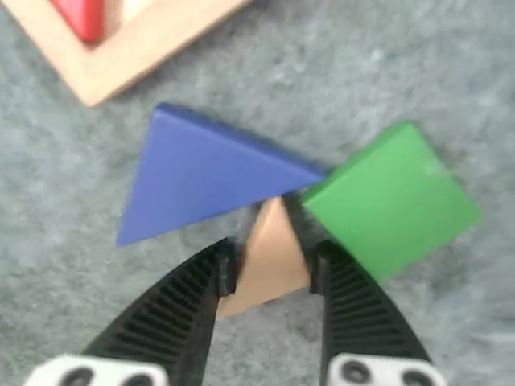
When the wrist drifts left in the image from above the green square, is it going toward or away from the blue triangle at pixel x=203, y=169?
toward
Which direction, left or right from the camera's perspective, does the tan triangle at pixel x=274, y=269 travel if someone pushes it directly away from the green square?
left
